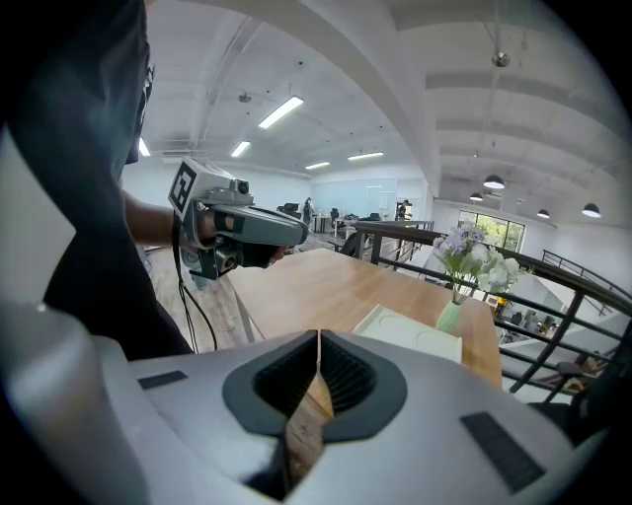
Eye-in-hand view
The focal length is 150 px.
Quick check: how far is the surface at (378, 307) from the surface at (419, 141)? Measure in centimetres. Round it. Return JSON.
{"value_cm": 252}
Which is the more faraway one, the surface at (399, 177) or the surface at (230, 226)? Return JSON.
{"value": "surface at (399, 177)"}
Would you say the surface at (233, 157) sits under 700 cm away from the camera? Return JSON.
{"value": true}
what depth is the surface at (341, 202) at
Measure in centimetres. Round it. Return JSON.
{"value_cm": 547}
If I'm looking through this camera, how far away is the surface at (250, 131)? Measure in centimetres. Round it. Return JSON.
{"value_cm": 327}
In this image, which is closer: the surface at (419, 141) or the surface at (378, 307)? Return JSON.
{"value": "surface at (378, 307)"}
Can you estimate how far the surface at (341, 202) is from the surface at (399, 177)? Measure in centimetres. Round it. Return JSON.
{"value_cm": 230}
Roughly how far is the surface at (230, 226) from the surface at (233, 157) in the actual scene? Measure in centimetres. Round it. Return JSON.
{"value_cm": 590}
